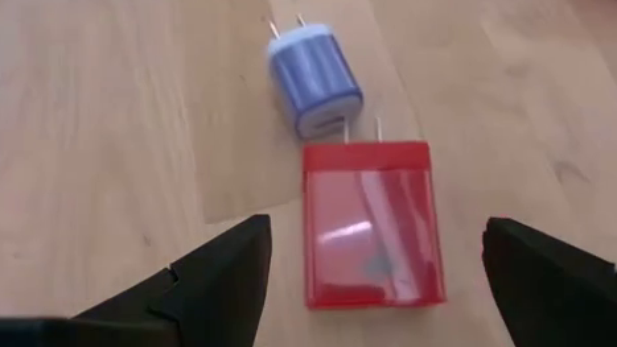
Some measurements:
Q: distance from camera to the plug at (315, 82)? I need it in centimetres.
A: about 15.5 centimetres
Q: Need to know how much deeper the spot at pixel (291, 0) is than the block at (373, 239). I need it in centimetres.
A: about 7.6 centimetres
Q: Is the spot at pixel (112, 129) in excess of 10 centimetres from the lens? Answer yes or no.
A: yes
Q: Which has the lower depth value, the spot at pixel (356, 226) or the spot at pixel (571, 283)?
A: the spot at pixel (571, 283)
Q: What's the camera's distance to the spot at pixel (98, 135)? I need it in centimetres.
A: about 18.6 centimetres
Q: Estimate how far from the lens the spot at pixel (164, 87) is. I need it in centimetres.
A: about 19.3 centimetres
